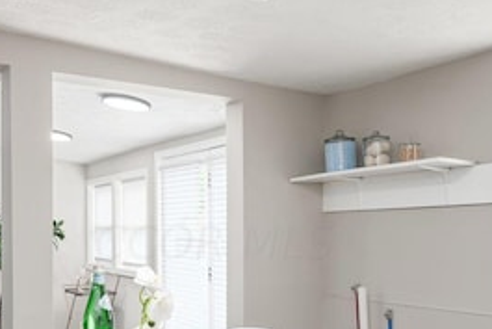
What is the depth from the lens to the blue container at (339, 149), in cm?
353.9
